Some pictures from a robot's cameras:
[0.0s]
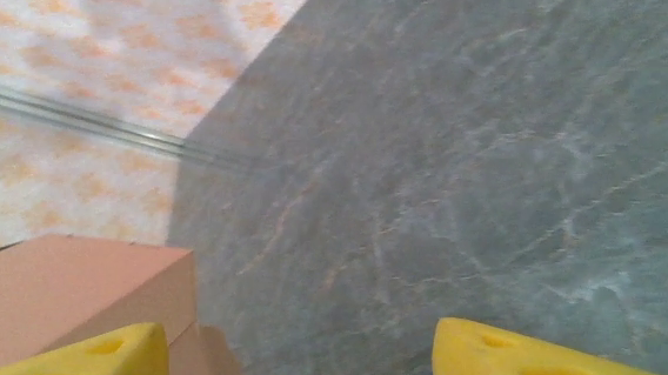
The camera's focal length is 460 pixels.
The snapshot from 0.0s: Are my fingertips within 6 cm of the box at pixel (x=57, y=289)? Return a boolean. false
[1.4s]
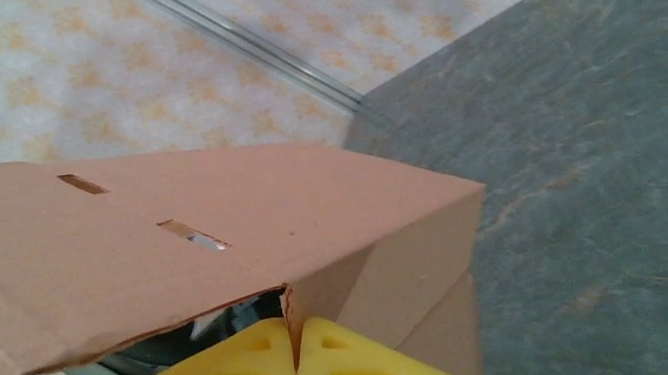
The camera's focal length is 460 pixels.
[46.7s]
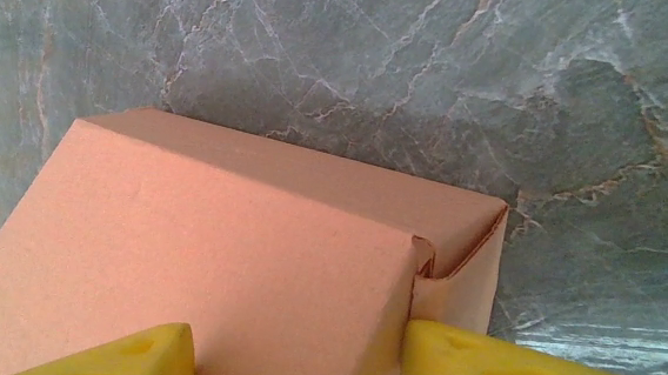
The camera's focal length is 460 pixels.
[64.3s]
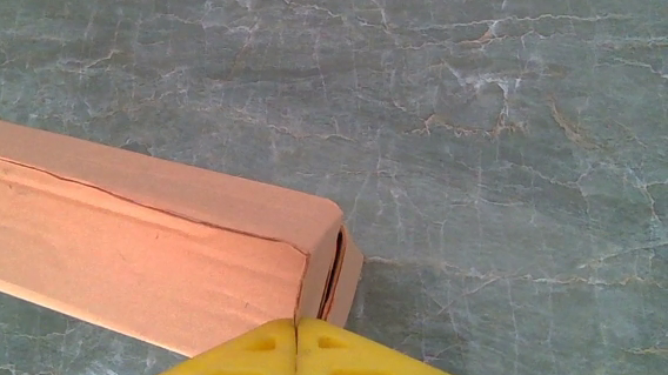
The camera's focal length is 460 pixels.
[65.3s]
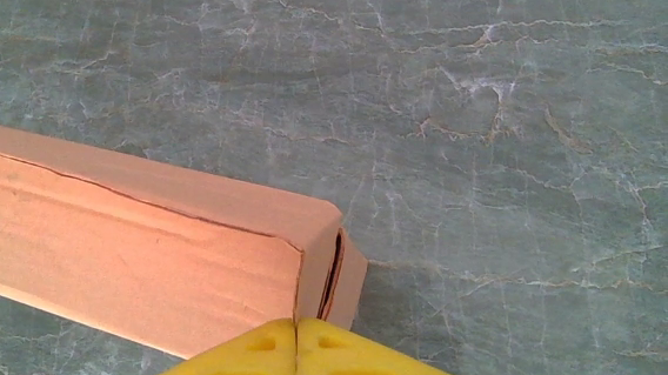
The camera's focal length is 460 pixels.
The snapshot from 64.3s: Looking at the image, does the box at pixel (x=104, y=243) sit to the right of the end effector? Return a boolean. false
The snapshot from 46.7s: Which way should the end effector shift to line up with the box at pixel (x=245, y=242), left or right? left
